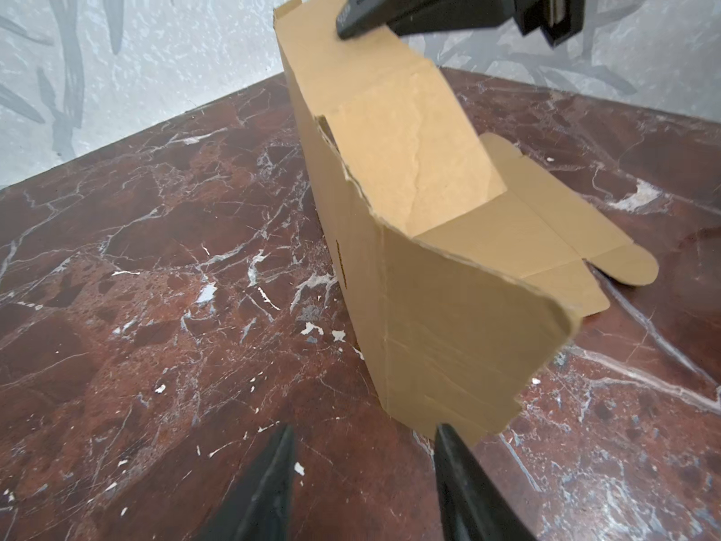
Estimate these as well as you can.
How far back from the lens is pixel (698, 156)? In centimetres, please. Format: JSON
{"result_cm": 33.6}
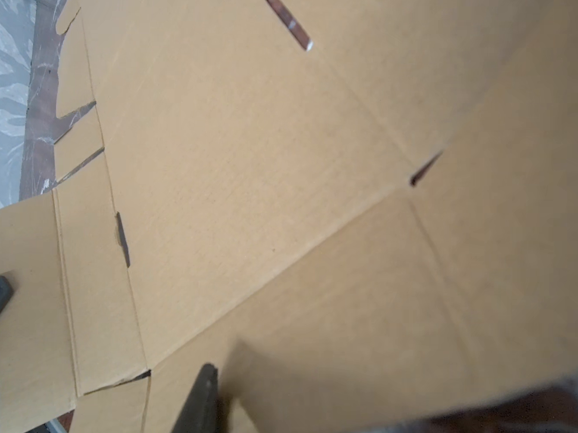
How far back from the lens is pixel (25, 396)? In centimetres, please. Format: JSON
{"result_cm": 15.0}
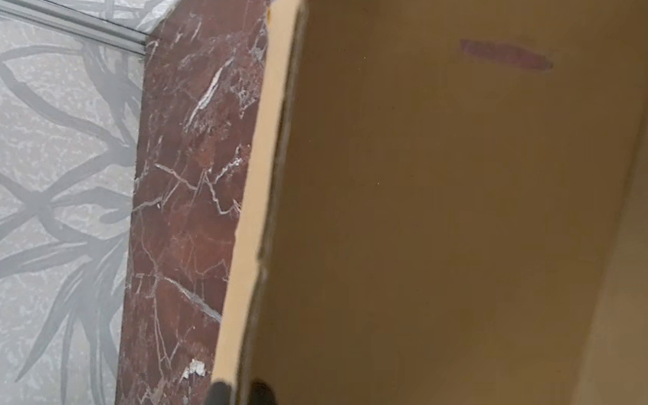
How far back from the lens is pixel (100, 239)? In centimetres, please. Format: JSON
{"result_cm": 78.2}
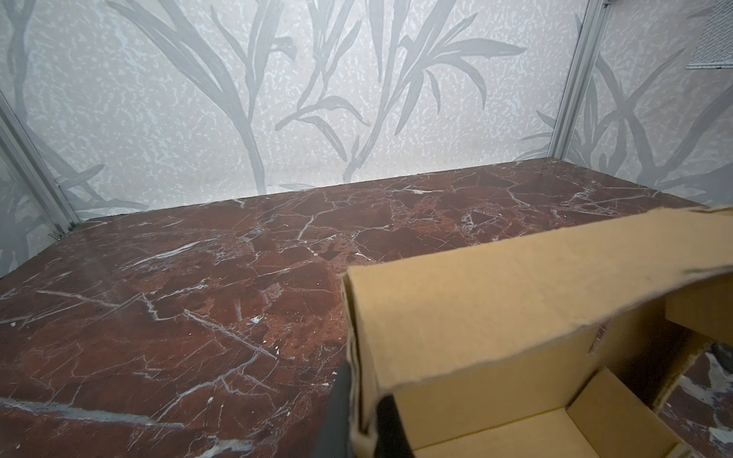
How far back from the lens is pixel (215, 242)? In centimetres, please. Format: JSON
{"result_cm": 42.0}
